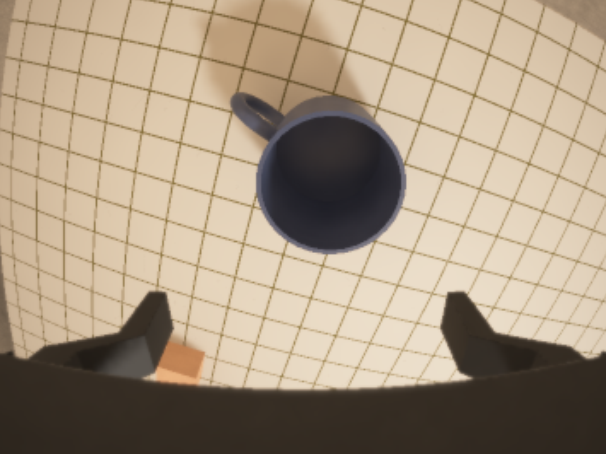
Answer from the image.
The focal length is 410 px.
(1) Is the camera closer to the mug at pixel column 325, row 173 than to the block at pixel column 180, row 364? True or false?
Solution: true
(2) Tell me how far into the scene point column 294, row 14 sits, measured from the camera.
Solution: 27.3 cm
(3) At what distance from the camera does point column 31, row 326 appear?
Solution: 41.4 cm
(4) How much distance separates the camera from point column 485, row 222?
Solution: 33.4 cm
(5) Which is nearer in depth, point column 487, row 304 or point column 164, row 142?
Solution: point column 164, row 142
